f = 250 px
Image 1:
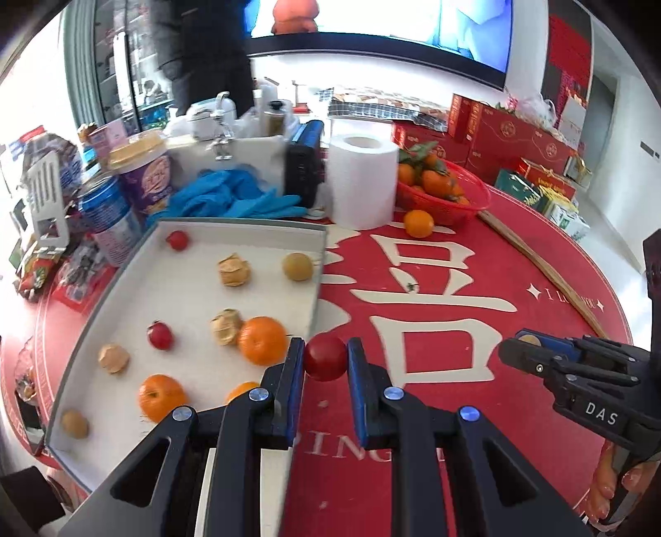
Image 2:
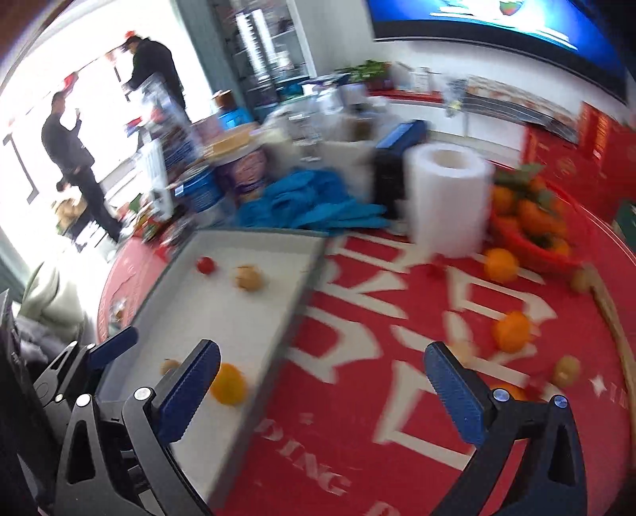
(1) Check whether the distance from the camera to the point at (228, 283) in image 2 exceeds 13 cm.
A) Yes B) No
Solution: A
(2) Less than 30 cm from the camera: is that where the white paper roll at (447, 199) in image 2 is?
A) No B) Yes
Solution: B
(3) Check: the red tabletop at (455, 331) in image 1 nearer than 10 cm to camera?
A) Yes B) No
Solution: B
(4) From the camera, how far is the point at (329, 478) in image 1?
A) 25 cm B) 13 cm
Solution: B
